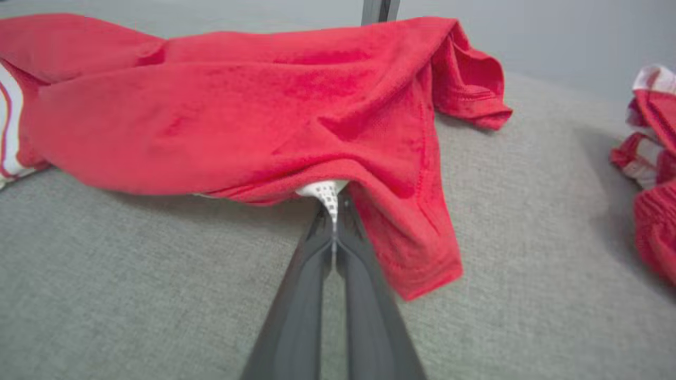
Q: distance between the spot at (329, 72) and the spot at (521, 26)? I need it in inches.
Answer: 20.4 inches
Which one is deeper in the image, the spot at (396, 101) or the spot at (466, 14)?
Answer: the spot at (466, 14)
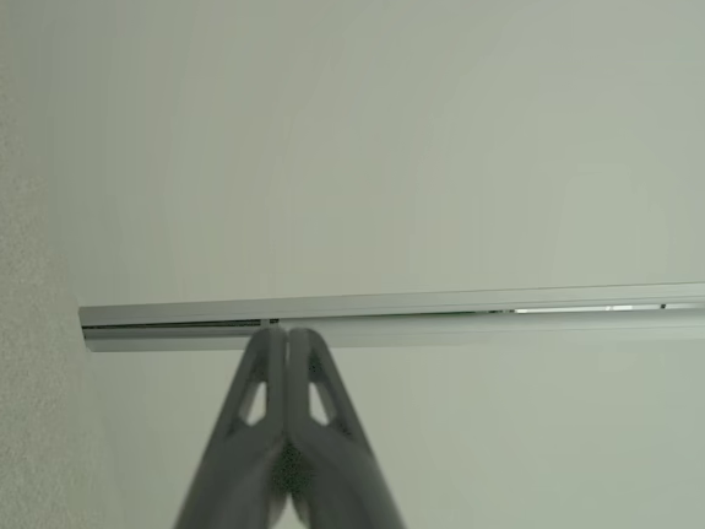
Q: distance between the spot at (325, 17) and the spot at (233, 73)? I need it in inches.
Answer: 4.4 inches
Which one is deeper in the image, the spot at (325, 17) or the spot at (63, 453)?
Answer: the spot at (325, 17)
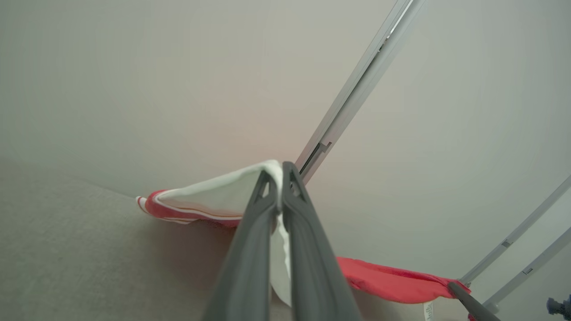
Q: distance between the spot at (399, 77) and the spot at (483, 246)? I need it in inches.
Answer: 36.4 inches
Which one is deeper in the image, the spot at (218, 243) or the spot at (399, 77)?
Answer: the spot at (399, 77)
